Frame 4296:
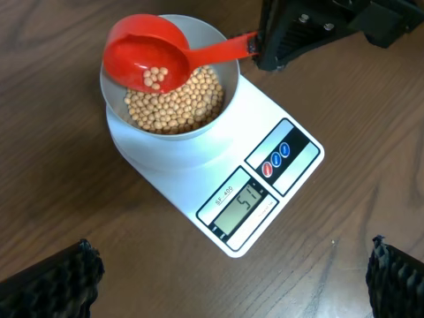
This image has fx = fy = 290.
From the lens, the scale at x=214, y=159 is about 29 cm away.
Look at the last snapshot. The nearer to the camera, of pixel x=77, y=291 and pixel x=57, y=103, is pixel x=77, y=291.
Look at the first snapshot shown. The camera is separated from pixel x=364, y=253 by 29 cm.
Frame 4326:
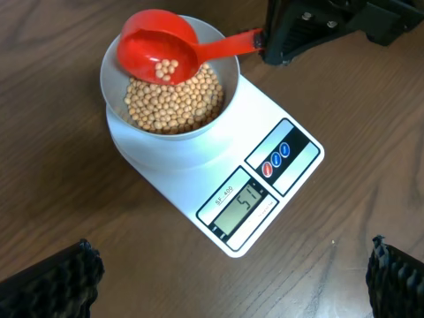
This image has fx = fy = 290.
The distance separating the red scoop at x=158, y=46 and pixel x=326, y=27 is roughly 14 cm.
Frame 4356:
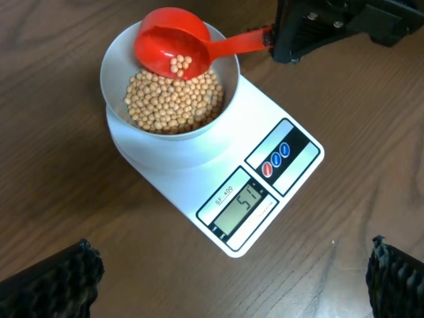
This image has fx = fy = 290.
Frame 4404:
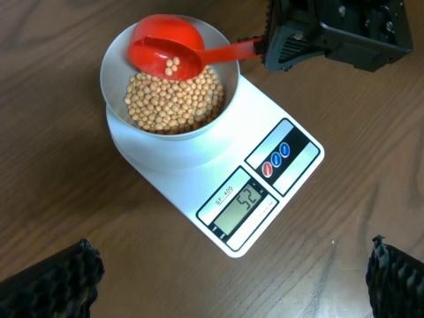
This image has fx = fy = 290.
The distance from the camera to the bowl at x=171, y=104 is 28 cm.
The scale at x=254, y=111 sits 31 cm from the camera.
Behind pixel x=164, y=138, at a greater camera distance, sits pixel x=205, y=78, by 4 cm.
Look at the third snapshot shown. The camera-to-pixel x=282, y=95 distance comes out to 34 cm.
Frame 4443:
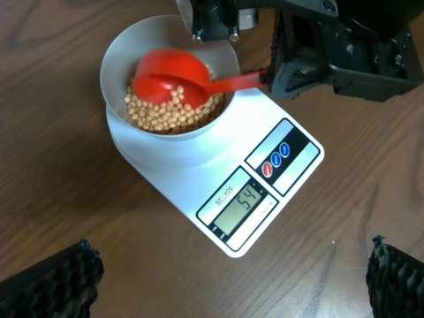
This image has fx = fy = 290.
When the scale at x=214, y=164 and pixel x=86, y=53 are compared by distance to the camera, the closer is the scale at x=214, y=164.
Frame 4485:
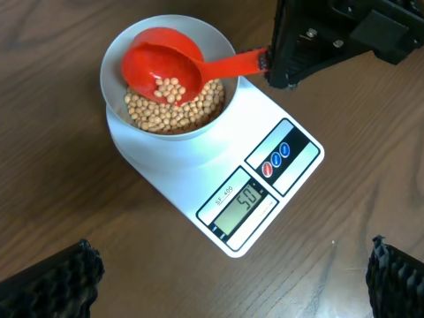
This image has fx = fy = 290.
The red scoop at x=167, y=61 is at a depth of 23 cm.
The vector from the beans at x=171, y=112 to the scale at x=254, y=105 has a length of 9 cm.
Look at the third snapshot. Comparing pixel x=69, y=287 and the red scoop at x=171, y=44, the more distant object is the red scoop at x=171, y=44.
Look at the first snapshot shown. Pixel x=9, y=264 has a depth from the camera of 29 cm.
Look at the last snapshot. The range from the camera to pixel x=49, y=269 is 8 cm.
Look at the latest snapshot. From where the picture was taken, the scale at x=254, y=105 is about 31 cm away.
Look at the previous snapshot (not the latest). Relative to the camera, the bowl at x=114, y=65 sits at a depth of 27 cm.
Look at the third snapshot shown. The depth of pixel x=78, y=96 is 34 cm.
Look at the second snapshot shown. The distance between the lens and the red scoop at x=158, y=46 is 25 cm.
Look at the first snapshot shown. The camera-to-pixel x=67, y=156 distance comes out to 32 cm.
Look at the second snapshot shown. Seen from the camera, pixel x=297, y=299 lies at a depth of 28 cm.
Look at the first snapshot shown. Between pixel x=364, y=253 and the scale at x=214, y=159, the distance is 18 cm.
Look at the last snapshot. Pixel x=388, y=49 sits 15 cm from the camera.
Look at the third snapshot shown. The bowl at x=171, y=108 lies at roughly 28 cm from the camera.
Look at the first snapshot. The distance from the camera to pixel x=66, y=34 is 36 cm.
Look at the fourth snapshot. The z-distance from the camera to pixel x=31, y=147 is 32 cm.
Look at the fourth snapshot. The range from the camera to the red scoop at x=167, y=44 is 24 cm.
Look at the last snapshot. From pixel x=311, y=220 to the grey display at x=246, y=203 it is 8 cm.
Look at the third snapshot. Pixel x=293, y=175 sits 29 cm from the camera.
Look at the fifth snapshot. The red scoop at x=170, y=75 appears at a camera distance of 24 cm.
